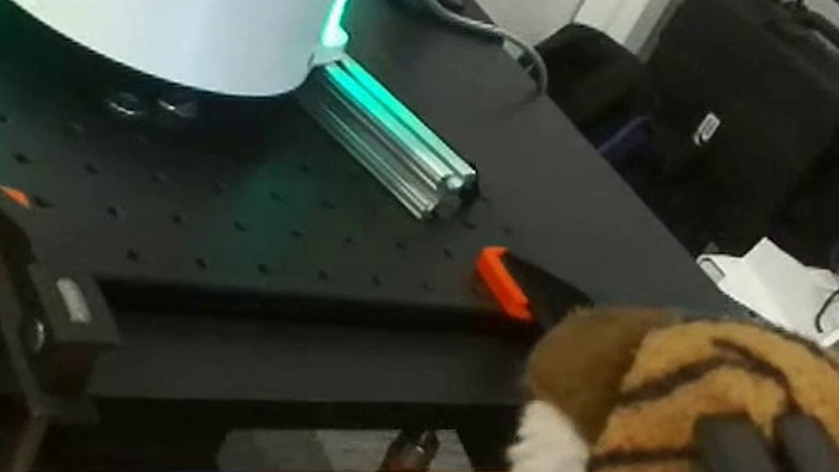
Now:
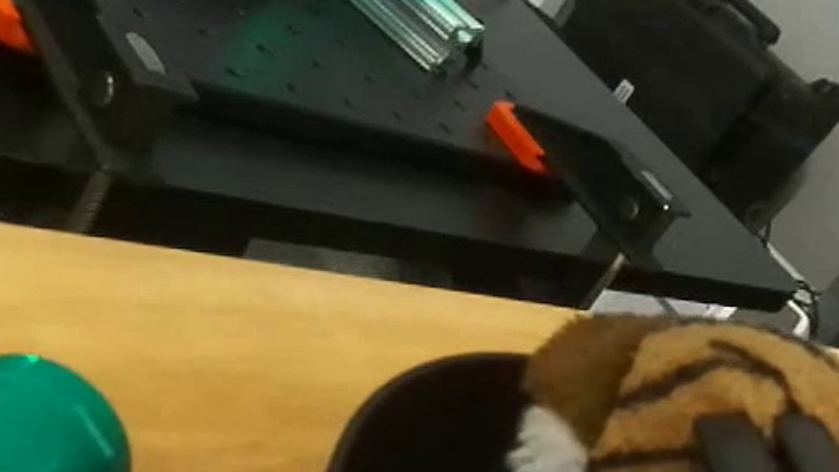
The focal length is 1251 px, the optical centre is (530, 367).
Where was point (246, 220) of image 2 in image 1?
[206, 416]
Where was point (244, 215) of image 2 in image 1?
[219, 410]
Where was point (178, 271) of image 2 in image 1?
out of view
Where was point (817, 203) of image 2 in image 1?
out of view
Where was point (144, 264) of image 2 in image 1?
out of view
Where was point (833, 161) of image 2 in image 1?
out of view
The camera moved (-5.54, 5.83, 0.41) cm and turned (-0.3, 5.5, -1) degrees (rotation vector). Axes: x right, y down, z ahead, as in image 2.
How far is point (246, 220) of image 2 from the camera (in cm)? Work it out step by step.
Match in image 1: (206, 416)
Lens distortion: small
Without the rotation = (206, 416) rotated by (0.3, -5.5, 1) degrees = (73, 404)
Shift in y = 404 − 220 = 184 px
Pixels from centre = 404 − 367 = 37 px
Depth = (focal length × move down − pixels from centre × move ahead) ÷ shift = (1251 × 5.83 − 37 × 0.41) ÷ 184 = (7293.33 − 15.17) ÷ 184 = 7278.16 ÷ 184 = 39.6 cm
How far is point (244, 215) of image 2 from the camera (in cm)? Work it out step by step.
Match in image 1: (219, 410)
Lens distortion: small
Without the rotation = (219, 410) rotated by (0.3, -5.5, 1) degrees = (87, 398)
Shift in y = 398 − 215 = 183 px
Pixels from centre = 398 − 367 = 31 px
Depth = (focal length × move down − pixels from centre × move ahead) ÷ shift = (1251 × 5.83 − 31 × 0.41) ÷ 183 = (7293.33 − 12.71) ÷ 183 = 7280.62 ÷ 183 = 39.8 cm
